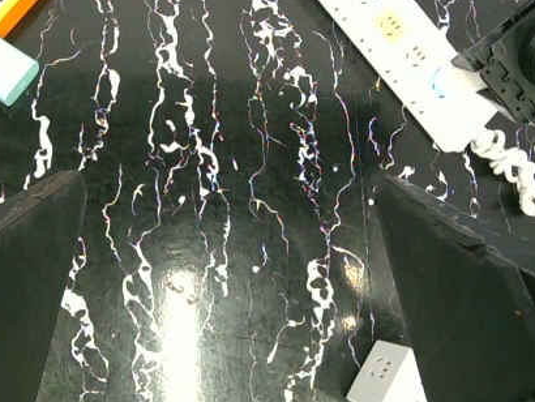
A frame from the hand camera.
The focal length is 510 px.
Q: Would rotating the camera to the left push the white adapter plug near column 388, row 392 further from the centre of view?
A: yes
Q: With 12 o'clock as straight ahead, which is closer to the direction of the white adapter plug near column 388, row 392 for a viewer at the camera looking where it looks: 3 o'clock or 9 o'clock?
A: 3 o'clock
